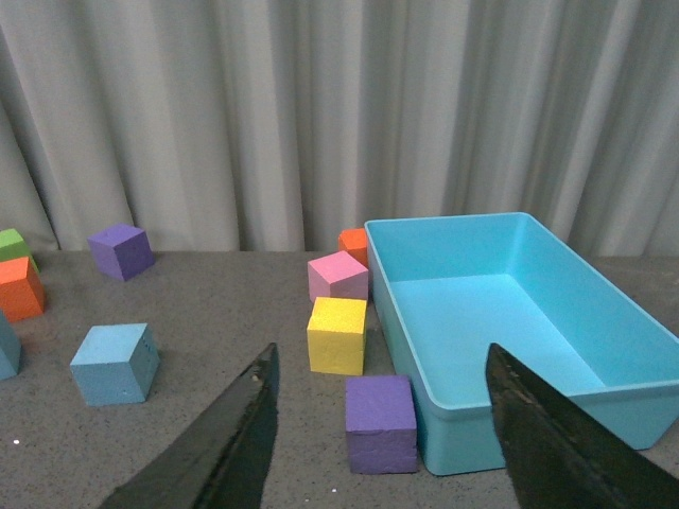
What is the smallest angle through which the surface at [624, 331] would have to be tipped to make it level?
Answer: 87°
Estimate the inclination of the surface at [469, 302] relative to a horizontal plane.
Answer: 2°
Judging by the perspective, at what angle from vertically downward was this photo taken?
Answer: 60°
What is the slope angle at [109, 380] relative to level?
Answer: 88°
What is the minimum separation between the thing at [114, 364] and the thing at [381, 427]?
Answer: 21.2 cm
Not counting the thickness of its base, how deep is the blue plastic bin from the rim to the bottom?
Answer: 9.6 cm
